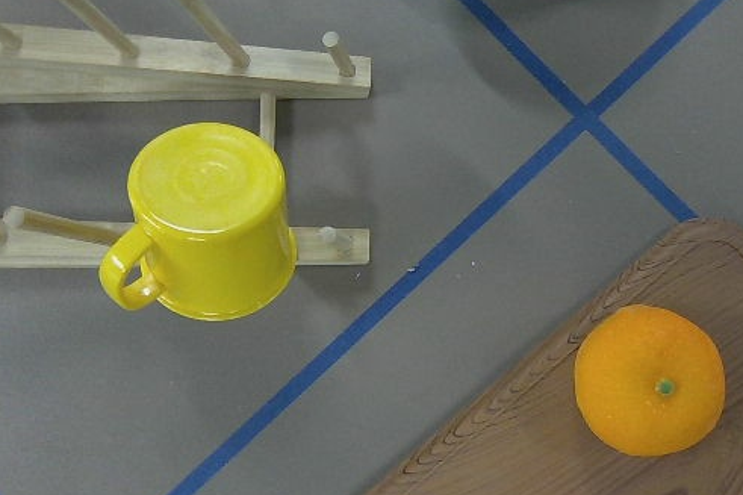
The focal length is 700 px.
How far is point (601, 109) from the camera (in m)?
0.416
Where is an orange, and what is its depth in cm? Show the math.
Position in the image: (649, 377)
Endpoints: (574, 379), (724, 379)
Span in pixels = 724 - 574 = 150 px
True span ~ 7.1 cm
Depth = focal length * true span / span in pixels = 700 * 7.1 / 150 = 33.1 cm
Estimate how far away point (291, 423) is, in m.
0.399
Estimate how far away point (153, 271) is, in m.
0.328
